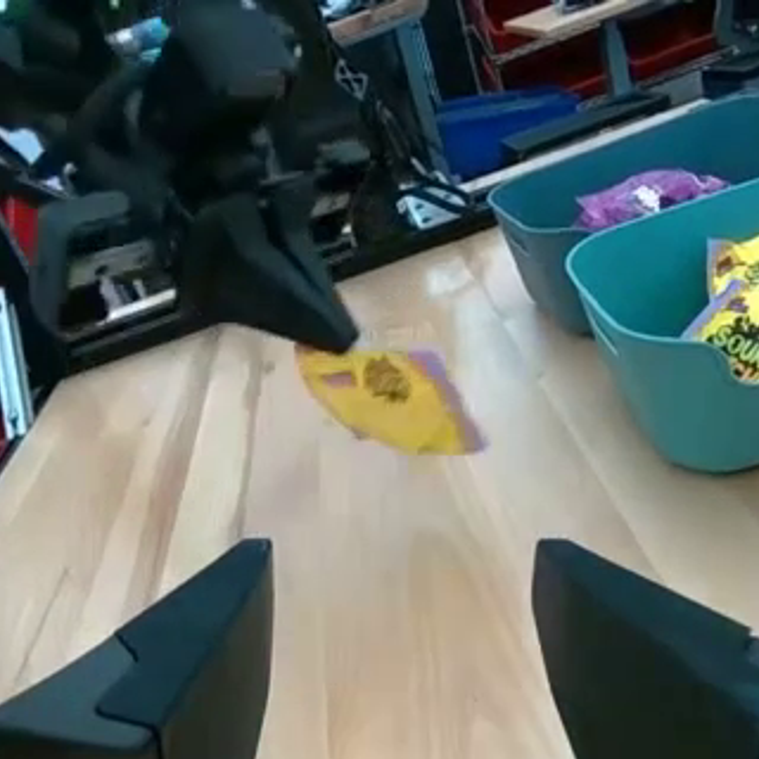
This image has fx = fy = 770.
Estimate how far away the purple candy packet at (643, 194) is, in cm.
47.0
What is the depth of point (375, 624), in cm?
33.7
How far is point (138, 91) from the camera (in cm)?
32.2
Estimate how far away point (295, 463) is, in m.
0.478
